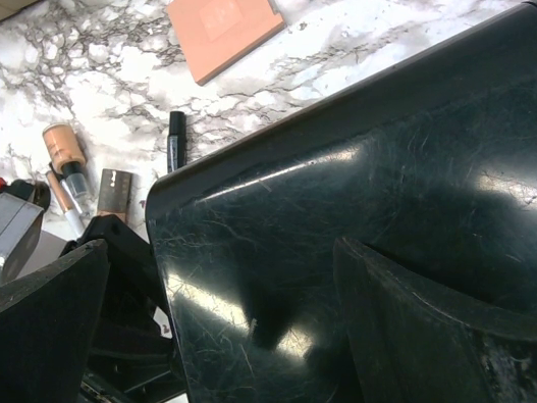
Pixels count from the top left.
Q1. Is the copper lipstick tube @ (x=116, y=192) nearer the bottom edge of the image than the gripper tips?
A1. No.

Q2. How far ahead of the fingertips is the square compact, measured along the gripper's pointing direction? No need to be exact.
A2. About 313 millimeters.

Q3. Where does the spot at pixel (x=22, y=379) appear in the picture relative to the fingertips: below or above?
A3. The spot at pixel (x=22, y=379) appears below the fingertips in the picture.

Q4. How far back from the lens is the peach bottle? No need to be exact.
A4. Approximately 467 millimeters.

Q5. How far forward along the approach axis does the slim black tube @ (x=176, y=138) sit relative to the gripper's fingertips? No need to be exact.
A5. It's 226 millimeters.

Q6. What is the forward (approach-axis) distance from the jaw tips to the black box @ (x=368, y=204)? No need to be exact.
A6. Something like 12 millimeters.

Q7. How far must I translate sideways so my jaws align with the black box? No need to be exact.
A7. Around 54 millimeters right.

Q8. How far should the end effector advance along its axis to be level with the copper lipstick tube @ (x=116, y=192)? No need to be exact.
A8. Looks like 203 millimeters.

